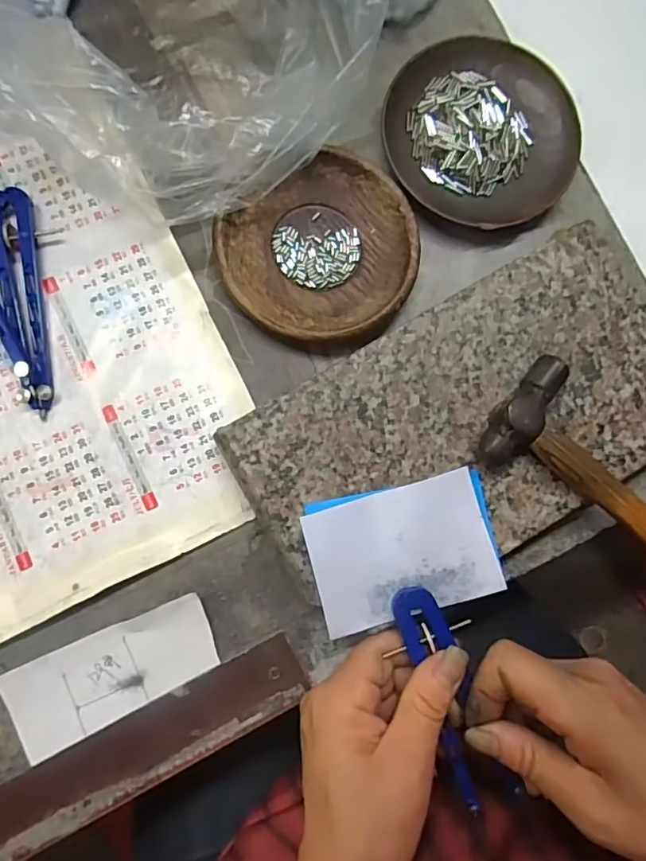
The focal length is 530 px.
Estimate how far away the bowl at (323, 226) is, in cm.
30.4
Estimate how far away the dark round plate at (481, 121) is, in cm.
31.9
